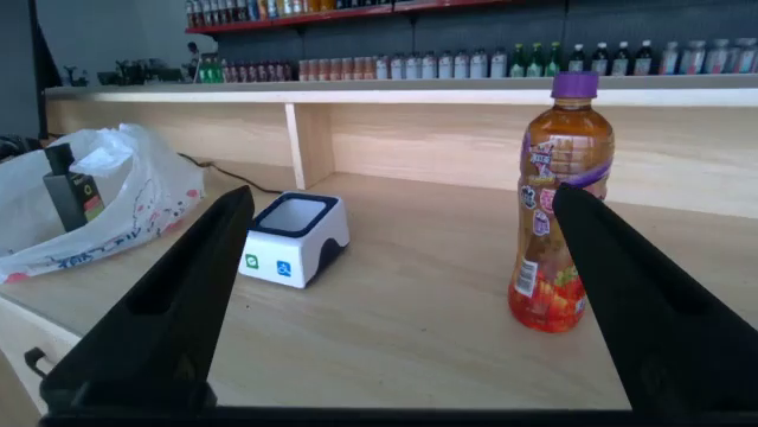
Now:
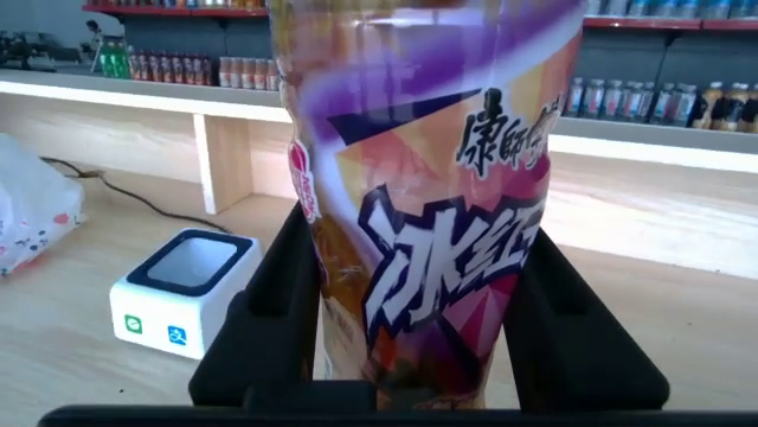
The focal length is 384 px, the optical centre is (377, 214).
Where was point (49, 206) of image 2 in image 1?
[183, 184]
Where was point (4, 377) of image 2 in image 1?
hidden
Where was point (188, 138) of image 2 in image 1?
[280, 127]
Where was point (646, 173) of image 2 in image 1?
[719, 124]
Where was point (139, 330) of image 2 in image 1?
[255, 266]
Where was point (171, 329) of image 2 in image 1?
[279, 263]
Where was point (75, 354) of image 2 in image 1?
hidden
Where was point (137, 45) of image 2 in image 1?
[229, 58]
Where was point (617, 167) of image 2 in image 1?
[686, 121]
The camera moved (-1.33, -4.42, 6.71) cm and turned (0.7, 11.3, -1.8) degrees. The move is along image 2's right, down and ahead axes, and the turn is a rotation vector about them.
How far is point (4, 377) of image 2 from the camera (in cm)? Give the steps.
In image 1: hidden, so can't triangulate
Estimated depth ≈ 33.5 cm
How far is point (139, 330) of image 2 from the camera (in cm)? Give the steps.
In image 1: (255, 266)
Lens distortion: small
Without the rotation = (255, 266) rotated by (-0.7, -11.3, 1.8) degrees = (163, 270)
Disparity in y = 270 - 330 = -60 px
Pixels from centre = 270 - 214 = 56 px
Depth = (focal length * move down - pixels from centre * move ahead) / disparity = (384 * (-4.42) - 56 * 6.71) / (-60) = (-1697.28 - 375.76) / (-60) = -2073.04 / (-60) = 34.6 cm
